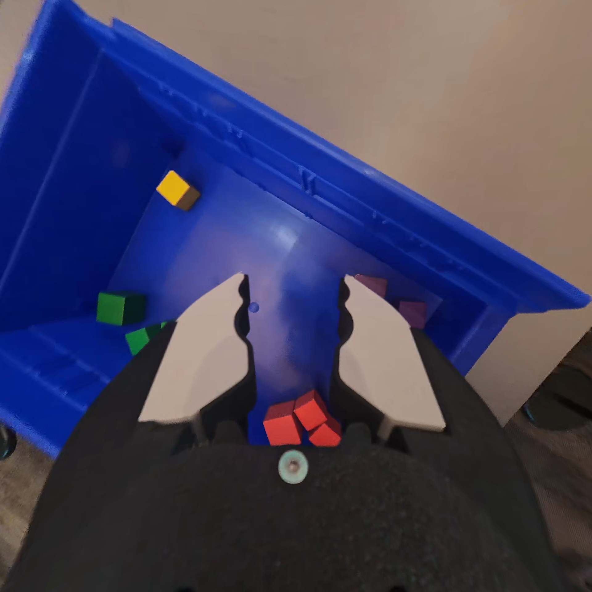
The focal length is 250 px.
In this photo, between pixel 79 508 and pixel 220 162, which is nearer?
pixel 79 508

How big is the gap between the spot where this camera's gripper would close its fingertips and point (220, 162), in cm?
13.9

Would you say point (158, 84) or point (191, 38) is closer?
point (158, 84)

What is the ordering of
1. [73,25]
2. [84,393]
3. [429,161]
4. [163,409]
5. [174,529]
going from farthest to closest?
[429,161], [84,393], [73,25], [163,409], [174,529]

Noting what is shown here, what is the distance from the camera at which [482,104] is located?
18.9 cm

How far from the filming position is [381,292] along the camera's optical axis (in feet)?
0.600

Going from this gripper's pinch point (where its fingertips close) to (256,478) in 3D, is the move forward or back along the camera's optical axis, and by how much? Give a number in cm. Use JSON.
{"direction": "back", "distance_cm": 9.6}

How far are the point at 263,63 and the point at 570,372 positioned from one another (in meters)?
1.251

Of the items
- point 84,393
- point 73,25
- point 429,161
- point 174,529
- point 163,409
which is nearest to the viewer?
point 174,529

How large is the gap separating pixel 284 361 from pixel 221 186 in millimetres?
164

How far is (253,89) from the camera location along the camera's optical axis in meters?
0.208

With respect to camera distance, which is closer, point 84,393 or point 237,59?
point 84,393

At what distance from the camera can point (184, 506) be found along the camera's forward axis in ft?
0.144

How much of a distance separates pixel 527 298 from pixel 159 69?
0.715 ft

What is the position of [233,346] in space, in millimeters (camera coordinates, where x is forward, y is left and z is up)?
(82, 21, -17)

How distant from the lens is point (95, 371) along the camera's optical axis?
19.0 centimetres

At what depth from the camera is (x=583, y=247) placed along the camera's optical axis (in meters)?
0.190

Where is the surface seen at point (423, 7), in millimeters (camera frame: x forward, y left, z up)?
(188, -96, 218)

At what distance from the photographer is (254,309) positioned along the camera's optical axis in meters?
0.221

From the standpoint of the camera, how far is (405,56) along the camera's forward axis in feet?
0.630

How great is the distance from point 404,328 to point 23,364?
23.8cm

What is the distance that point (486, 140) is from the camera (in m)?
0.191

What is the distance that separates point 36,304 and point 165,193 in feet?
0.418

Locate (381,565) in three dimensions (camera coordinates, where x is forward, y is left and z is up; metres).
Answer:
(0.038, -0.013, -0.042)

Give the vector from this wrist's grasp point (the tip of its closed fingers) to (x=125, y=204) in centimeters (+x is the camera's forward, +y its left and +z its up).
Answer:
(6.2, 14.0, 6.5)

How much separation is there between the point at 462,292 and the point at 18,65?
0.270 metres

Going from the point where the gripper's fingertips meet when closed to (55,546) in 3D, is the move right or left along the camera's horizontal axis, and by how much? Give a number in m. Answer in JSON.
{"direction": "left", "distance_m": 0.040}
